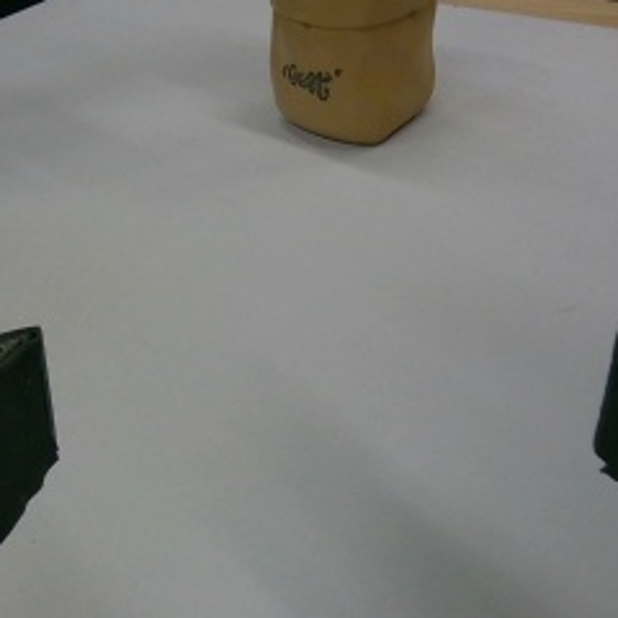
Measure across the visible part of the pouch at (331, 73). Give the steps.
True span ~ 8.1 cm
Opposite edges: (271, 73), (433, 73)
Span in the image = 433 - 271 = 162 px
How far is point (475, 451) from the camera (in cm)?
15.8
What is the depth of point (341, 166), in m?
0.272
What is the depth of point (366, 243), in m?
0.230
